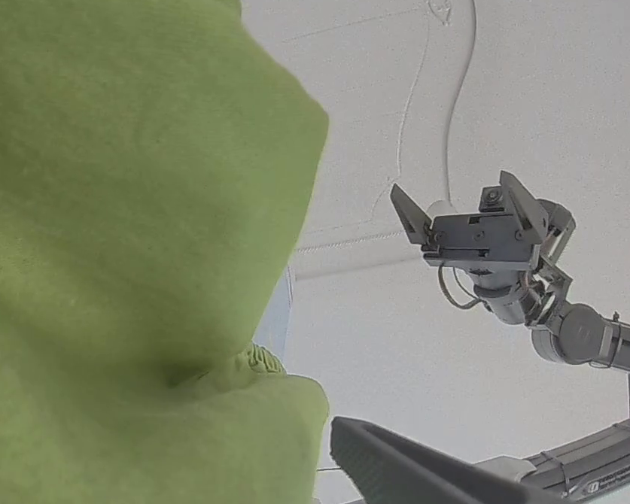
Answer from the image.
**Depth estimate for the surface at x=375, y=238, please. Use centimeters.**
104.1 cm

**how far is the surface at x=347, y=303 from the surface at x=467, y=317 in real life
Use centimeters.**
32.6 cm

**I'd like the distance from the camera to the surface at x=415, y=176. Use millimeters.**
1016 mm

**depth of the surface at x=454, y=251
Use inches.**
15.0 in

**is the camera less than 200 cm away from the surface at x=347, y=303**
Yes

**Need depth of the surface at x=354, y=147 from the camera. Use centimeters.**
99.8 cm

